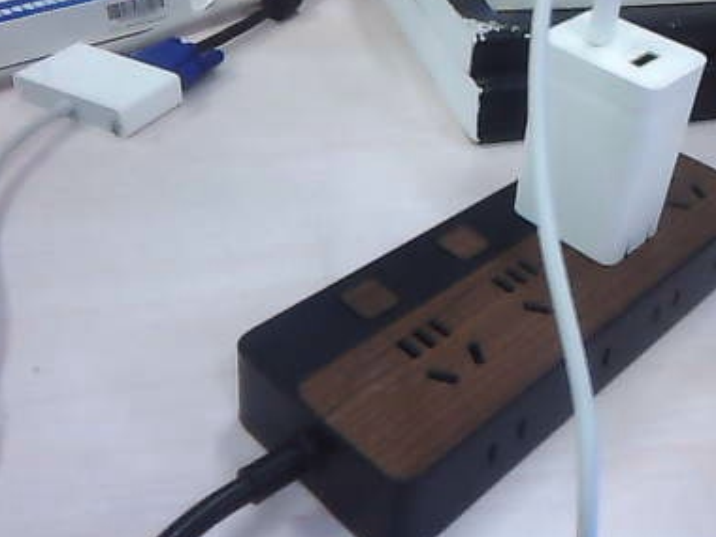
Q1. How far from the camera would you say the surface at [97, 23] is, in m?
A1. around 0.449 metres

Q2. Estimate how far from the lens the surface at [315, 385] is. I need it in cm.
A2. around 23.4 centimetres

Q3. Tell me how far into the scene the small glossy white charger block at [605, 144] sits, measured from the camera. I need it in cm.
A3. around 25.2 centimetres

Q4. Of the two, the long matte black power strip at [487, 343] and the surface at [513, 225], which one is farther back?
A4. the surface at [513, 225]

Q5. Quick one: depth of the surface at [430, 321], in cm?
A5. around 25.1 centimetres

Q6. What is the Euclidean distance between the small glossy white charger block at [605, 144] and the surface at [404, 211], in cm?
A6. around 11.3 centimetres

